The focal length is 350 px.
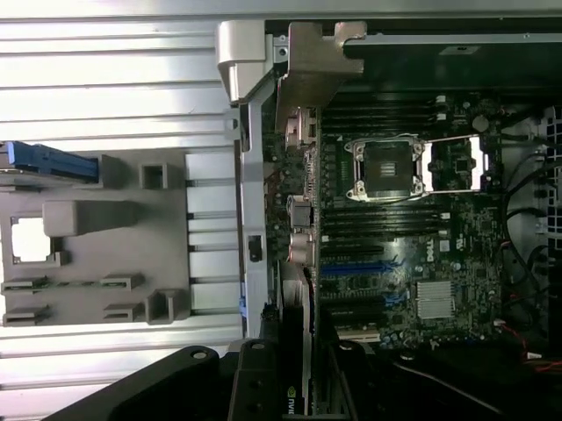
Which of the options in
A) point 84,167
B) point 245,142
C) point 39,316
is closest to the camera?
point 245,142

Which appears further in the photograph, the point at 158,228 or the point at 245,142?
the point at 158,228

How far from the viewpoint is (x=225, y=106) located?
1.375ft

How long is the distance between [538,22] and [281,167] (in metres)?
0.261

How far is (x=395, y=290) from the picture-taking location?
0.417 metres

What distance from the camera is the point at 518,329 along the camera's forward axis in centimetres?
41.7

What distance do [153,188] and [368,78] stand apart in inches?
10.43

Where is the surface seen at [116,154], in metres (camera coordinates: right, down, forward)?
(-0.197, -0.072, 0.413)

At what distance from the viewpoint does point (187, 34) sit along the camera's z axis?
1.355 feet

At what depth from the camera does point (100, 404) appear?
0.245 ft

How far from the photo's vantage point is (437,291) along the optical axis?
41.4cm

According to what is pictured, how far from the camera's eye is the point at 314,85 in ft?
0.371

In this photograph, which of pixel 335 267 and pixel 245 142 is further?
pixel 335 267

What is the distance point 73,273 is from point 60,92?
8.62 inches

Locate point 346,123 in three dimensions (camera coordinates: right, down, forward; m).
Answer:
(0.078, -0.108, 0.407)

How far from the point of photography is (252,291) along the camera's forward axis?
26.0 centimetres

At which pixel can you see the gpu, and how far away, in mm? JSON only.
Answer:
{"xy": [296, 350], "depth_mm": 129}

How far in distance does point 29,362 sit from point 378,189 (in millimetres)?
477
